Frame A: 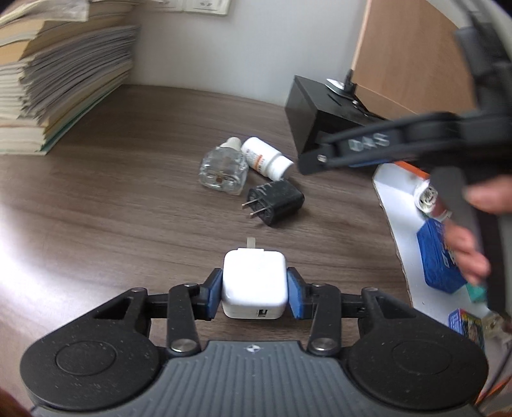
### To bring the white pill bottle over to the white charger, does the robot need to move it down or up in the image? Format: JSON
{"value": "down"}

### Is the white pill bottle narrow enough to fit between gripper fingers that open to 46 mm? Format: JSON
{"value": true}

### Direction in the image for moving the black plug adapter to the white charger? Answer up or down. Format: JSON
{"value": "down"}

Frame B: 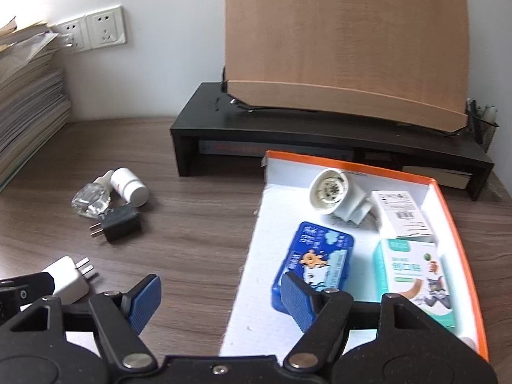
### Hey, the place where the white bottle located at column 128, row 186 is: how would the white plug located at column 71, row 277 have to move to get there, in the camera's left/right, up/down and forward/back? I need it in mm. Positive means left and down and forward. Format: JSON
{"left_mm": -29, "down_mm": -94, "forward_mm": 100}

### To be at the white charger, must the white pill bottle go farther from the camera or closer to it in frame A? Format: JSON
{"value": "closer"}

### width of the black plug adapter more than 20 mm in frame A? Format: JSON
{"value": true}

